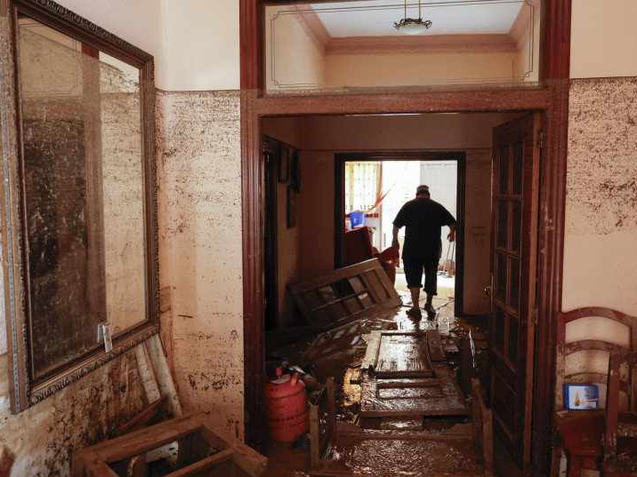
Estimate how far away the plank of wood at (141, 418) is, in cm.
266.9
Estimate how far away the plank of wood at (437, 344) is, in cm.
489.8
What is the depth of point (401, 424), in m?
3.695
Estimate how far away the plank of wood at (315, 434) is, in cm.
297.9
